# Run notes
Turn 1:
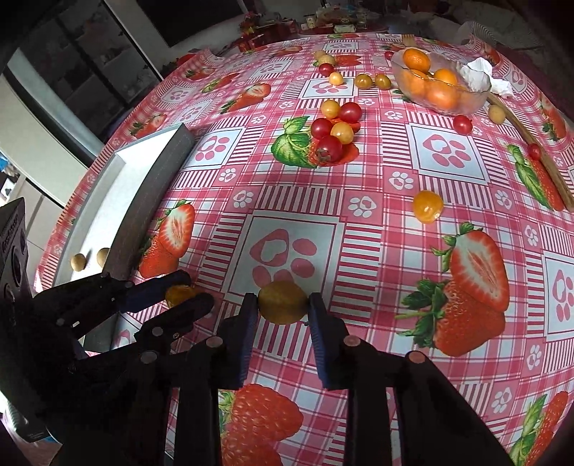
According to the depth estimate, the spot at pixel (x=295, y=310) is eleven centimetres from the camera.
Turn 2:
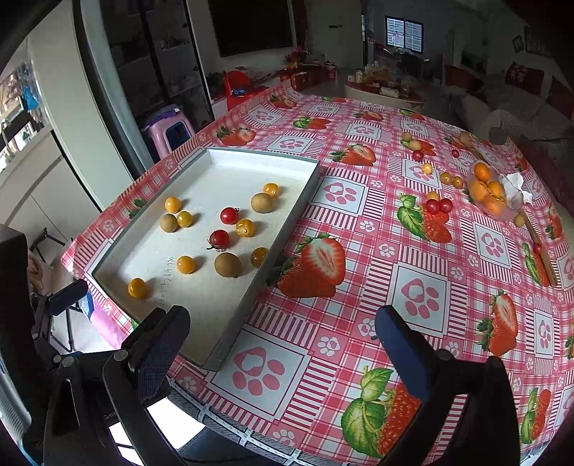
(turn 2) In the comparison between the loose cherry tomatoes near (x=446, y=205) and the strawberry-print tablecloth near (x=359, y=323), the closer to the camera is the strawberry-print tablecloth.
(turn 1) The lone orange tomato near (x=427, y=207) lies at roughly eleven centimetres from the camera.
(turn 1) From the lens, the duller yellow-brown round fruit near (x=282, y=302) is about eleven centimetres away.
